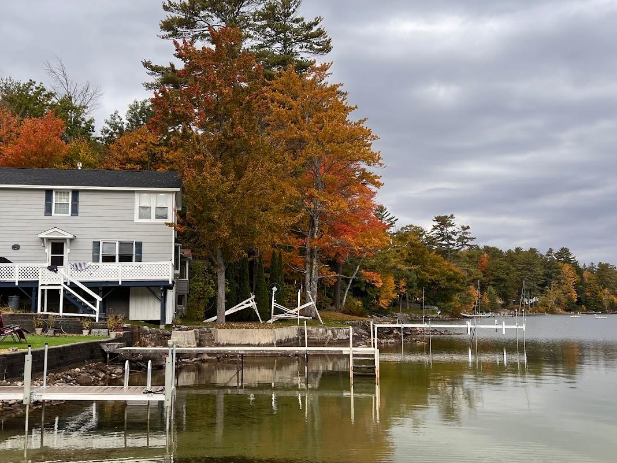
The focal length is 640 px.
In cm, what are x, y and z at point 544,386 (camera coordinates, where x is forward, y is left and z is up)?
(2512, -890, -589)

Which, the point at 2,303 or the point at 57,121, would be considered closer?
the point at 2,303

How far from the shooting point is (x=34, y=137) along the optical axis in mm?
39323

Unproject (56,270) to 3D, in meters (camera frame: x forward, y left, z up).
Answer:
(29.19, 11.72, -1.83)

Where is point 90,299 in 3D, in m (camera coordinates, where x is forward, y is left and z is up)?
(29.79, 10.33, -3.20)

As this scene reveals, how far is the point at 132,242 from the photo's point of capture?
31708 millimetres

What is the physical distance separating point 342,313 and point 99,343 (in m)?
31.3

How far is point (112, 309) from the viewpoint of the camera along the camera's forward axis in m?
31.0

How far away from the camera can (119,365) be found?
81.3 feet

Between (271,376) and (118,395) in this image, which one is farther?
(271,376)

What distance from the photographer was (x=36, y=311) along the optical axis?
28.5m

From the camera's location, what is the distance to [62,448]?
13.1 metres

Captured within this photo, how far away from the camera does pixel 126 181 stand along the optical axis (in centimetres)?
3229

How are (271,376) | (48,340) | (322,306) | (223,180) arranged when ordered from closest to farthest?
(48,340)
(271,376)
(223,180)
(322,306)

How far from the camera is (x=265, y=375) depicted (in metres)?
26.4

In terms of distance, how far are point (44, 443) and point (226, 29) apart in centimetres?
2937

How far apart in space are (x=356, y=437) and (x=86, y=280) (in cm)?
1820

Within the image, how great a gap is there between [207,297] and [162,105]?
1211 centimetres

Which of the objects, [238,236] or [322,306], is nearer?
[238,236]

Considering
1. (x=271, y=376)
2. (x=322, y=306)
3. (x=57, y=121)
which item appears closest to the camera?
(x=271, y=376)

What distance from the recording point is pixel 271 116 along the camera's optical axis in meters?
41.3

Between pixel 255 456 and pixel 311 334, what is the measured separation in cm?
2390

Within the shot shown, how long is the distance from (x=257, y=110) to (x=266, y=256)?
41.6 ft
